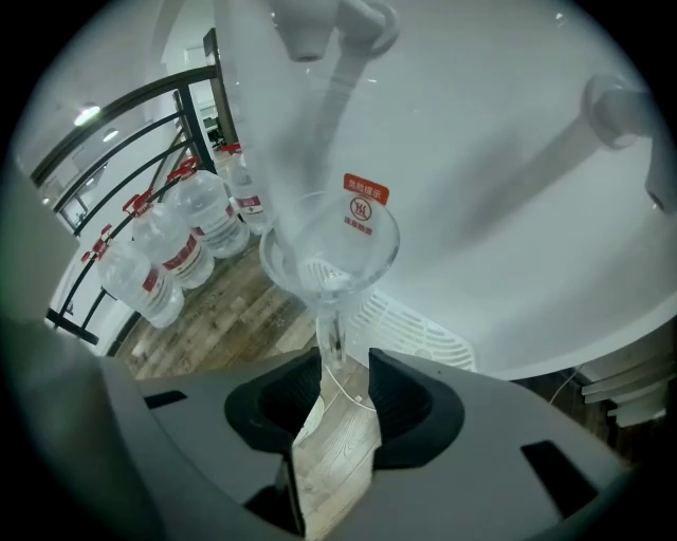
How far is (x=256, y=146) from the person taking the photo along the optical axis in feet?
0.291

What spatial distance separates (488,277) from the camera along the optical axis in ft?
0.236

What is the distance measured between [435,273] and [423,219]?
0.039m

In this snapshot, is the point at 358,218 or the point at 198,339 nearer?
the point at 358,218

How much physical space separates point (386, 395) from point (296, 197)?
15.4 cm

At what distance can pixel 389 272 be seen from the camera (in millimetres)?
126

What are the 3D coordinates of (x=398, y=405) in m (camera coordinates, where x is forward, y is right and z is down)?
(0.070, 0.032, 0.074)

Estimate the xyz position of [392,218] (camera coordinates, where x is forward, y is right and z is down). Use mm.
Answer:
(92, 33, -32)

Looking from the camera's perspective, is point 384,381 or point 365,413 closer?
point 384,381

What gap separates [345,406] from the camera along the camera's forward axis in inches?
16.77

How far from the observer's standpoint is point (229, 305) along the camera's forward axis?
64.3 centimetres

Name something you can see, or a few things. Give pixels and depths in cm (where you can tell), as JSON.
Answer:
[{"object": "slotted drip grille", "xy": [418, 330], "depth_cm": 14.5}, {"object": "red sticker", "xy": [364, 188], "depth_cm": 9.0}, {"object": "cup", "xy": [330, 248], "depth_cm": 15.1}, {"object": "white water dispenser", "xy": [509, 190]}]

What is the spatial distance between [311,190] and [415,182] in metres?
0.075

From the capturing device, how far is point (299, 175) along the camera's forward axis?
10.5cm

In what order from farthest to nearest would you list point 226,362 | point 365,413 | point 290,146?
point 226,362 > point 365,413 > point 290,146

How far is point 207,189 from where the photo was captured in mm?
561

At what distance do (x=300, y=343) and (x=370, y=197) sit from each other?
1.986ft

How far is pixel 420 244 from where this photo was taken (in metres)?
0.091
